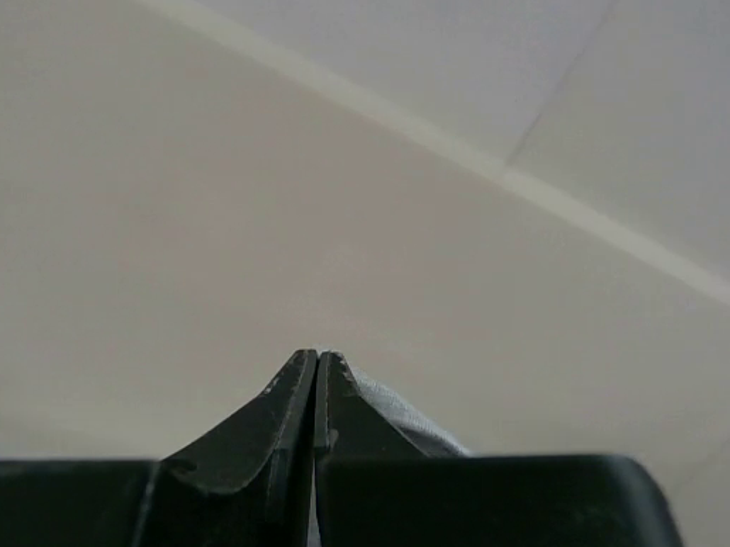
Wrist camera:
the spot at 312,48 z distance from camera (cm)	51.0
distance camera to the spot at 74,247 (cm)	55.2
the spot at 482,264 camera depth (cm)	63.4
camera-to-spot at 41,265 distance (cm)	55.5
